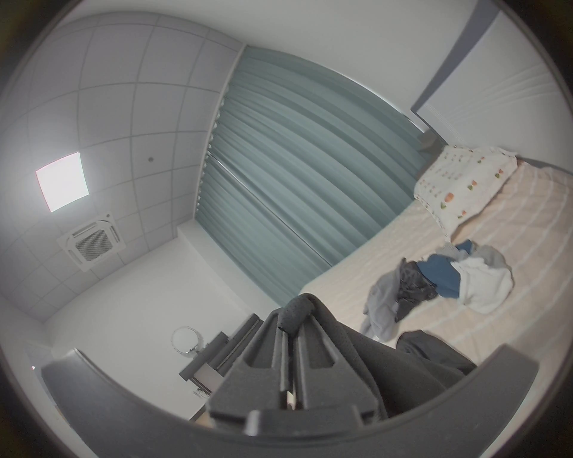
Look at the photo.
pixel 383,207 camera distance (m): 1.33
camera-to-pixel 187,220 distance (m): 3.03
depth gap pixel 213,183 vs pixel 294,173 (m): 0.75
